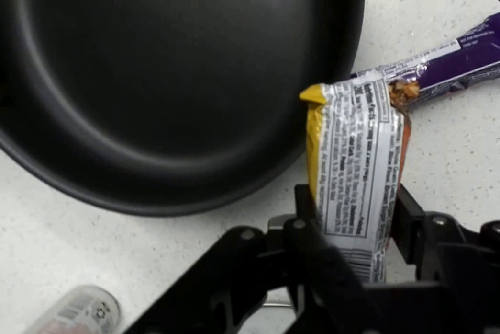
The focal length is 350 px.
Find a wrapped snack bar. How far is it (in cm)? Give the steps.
Location: (356, 178)
Edge pixels: (308, 182), (401, 174)
Size in pixels = √((401 − 308)² + (182 − 174)²) = 93 px
Actual size ≈ 3.8 cm
Depth = focal length × actual size / size in pixels = 350 × 3.8 / 93 = 14.3 cm
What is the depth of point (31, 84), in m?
0.273
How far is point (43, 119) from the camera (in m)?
0.274
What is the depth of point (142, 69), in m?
0.278
